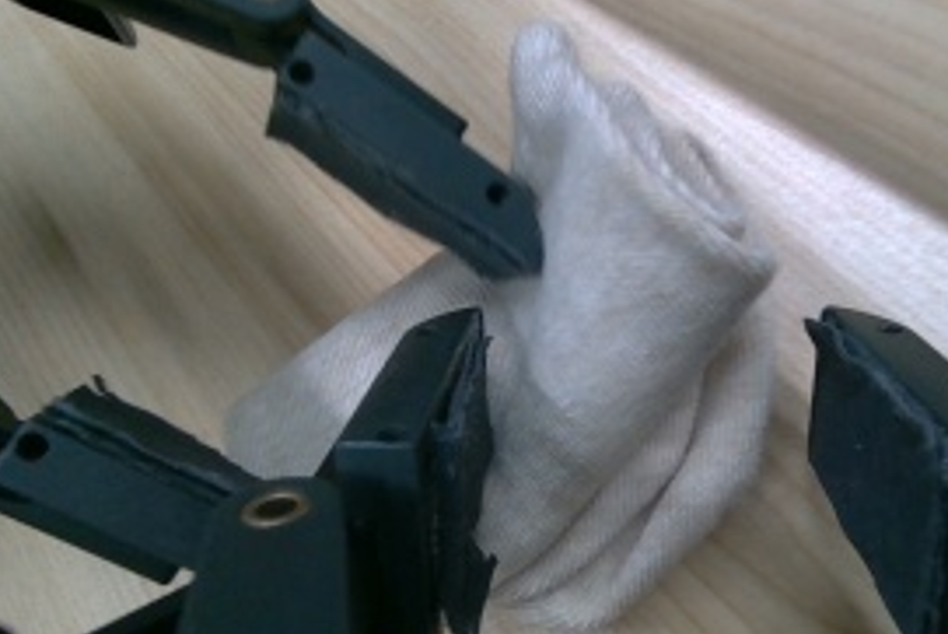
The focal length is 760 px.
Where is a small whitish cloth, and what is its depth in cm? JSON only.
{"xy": [631, 348], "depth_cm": 8.5}
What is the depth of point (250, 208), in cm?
16.4
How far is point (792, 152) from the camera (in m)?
0.131
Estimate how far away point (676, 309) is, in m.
0.083
